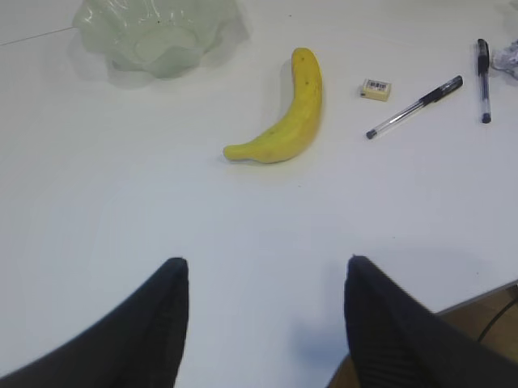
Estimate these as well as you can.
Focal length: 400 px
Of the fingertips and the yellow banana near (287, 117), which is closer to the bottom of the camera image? The fingertips are closer to the bottom edge than the yellow banana near (287, 117).
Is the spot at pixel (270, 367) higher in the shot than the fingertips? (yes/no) No.
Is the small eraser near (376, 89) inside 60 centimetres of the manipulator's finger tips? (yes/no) yes
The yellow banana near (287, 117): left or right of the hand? Right for the yellow banana near (287, 117).
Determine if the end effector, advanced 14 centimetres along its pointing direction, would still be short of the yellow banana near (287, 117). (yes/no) yes
